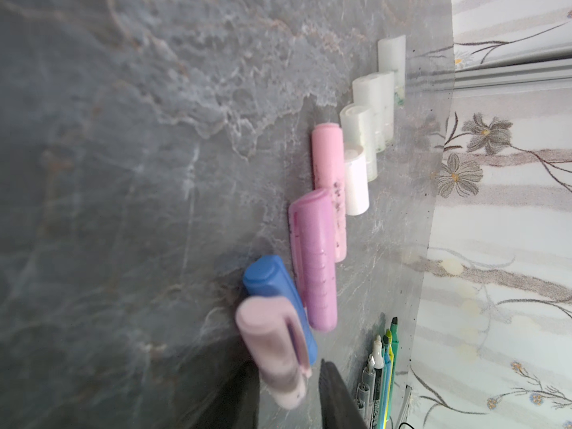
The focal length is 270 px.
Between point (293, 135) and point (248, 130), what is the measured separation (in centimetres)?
2.5

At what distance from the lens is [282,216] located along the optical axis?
0.335 ft

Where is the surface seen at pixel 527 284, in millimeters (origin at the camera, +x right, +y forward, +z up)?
(522, 573, -142)

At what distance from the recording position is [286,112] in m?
0.10

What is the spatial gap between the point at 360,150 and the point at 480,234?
652 mm

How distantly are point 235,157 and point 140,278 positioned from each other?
0.04 metres

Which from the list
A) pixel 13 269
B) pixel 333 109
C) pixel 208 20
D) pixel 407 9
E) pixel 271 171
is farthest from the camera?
pixel 407 9

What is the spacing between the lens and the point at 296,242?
4.26 inches

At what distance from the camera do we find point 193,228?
68 mm

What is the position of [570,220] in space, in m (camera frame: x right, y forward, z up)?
(0.576, 0.540, -0.013)

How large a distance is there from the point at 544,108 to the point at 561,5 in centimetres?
19.6

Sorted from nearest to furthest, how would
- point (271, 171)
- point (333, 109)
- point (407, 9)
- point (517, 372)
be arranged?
point (271, 171), point (333, 109), point (407, 9), point (517, 372)

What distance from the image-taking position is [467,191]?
0.64 m

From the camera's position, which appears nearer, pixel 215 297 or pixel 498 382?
pixel 215 297

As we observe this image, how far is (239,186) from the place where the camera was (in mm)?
80

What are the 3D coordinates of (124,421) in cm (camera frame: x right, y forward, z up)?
(-3.6, 5.9, -4.4)

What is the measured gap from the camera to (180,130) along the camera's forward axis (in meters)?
0.06

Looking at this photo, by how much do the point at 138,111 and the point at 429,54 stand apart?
13.45 inches

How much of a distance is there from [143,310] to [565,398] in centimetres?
83.7

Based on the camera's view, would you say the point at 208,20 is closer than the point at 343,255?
Yes

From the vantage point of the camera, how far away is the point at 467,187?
25.07 inches

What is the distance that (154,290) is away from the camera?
62mm

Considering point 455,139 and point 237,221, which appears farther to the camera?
point 455,139
